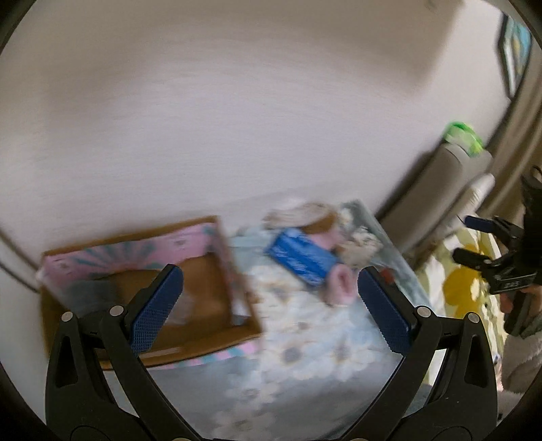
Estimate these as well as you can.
(1) What's the distance to the spot at pixel (291, 385) from the camera position? Tell me briefly.
Solution: Somewhere near 10.9 inches.
(2) Depth-wise, which is further back, the spot at pixel (177, 289) or the spot at pixel (270, 306)? Answer in a sentence.
Solution: The spot at pixel (270, 306) is deeper.
(3) What's the depth to the spot at pixel (309, 357)? Tell me briefly.
Solution: 12.4 inches from the camera.
(4) What's the camera's distance to the spot at pixel (433, 295)? Tell me briefly.
Solution: Around 18.3 inches.
(5) Which is nearer to the camera, would you say: the spot at pixel (392, 337) or the spot at pixel (382, 349)? Answer in a sentence.
Solution: The nearer one is the spot at pixel (392, 337).
(6) Distance from the spot at pixel (392, 337) to the spot at pixel (177, 289)? Tell me briefly.
Solution: Roughly 4.1 inches.
